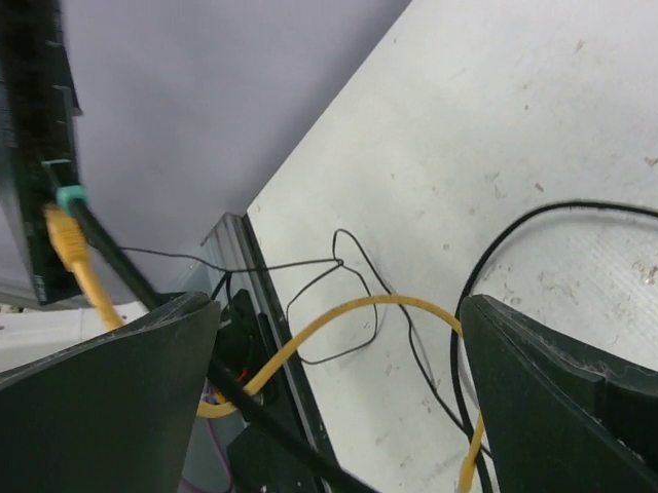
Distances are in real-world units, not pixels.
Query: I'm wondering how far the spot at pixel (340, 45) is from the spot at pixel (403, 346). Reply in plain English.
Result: The segment joining the spot at pixel (403, 346) and the spot at pixel (340, 45) has a length of 49.1 centimetres.
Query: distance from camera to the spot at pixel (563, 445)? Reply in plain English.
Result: The distance from the camera to the spot at pixel (563, 445) is 8.1 centimetres.
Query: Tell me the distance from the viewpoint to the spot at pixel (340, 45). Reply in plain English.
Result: From where the picture was taken, the spot at pixel (340, 45) is about 70.8 centimetres away.
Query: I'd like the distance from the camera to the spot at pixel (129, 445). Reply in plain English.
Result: The spot at pixel (129, 445) appears at a camera distance of 9.1 centimetres.
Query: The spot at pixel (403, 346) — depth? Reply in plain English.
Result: Measured from the camera, the spot at pixel (403, 346) is 47.3 centimetres away.
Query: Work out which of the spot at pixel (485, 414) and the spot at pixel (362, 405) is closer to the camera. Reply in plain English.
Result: Weighing the spot at pixel (485, 414) against the spot at pixel (362, 405) for camera distance, the nearer is the spot at pixel (485, 414).
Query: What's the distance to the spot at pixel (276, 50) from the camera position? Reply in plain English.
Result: From the lens, the spot at pixel (276, 50) is about 67.9 centimetres away.
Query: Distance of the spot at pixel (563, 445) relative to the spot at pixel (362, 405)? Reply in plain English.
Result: The distance from the spot at pixel (362, 405) to the spot at pixel (563, 445) is 42.8 centimetres.
